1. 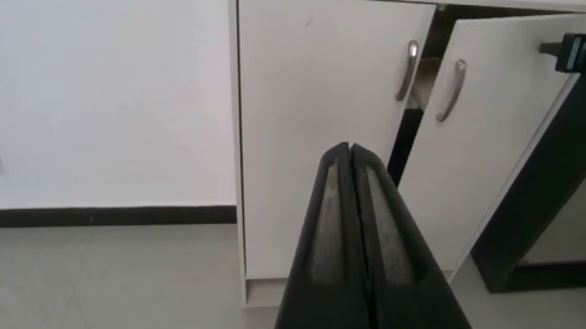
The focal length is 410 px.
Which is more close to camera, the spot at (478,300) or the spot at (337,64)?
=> The spot at (337,64)
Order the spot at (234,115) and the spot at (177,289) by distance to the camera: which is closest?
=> The spot at (234,115)
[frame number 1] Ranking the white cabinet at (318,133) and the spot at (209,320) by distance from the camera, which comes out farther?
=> The spot at (209,320)
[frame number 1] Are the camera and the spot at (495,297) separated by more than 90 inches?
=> No
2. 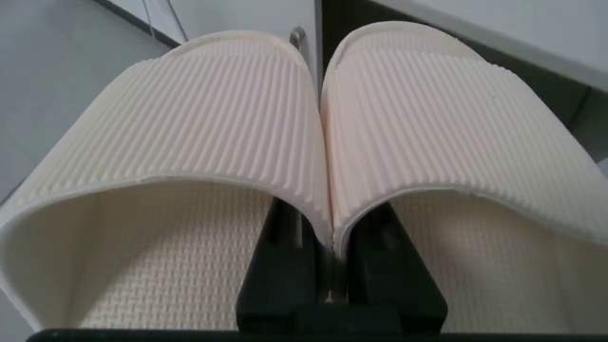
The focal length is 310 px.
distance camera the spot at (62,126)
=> 49.2 inches
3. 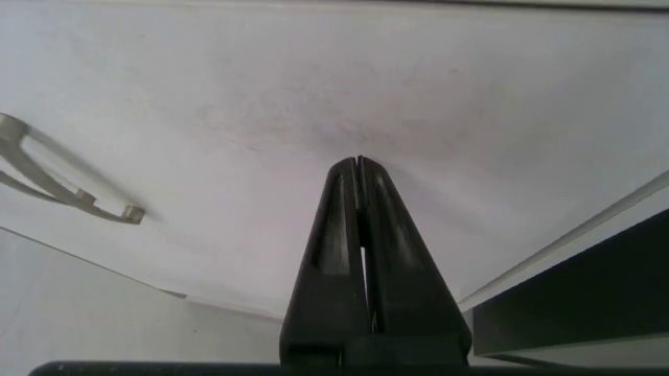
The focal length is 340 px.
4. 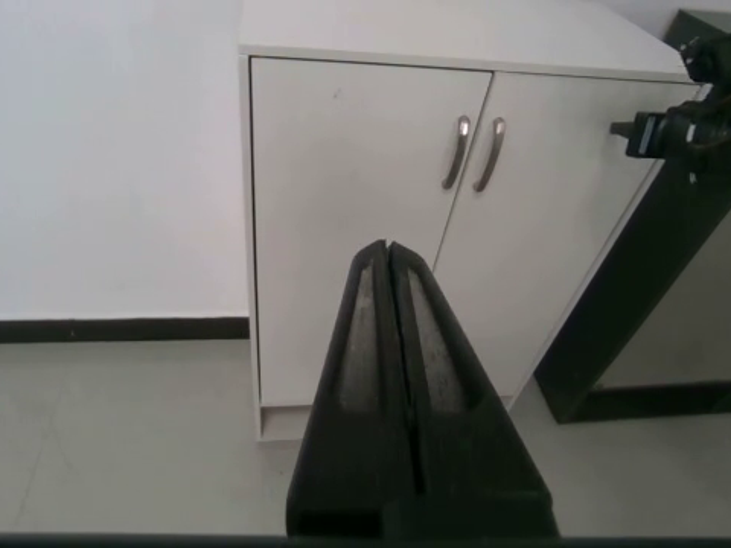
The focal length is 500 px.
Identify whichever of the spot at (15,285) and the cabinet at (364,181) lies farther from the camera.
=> The spot at (15,285)
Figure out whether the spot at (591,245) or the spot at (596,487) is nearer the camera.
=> The spot at (591,245)
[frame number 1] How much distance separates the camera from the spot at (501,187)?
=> 28.6 inches
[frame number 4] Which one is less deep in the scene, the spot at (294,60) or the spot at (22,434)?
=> The spot at (294,60)
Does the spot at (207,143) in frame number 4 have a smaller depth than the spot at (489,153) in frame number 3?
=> No
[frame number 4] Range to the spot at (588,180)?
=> 24.0 inches
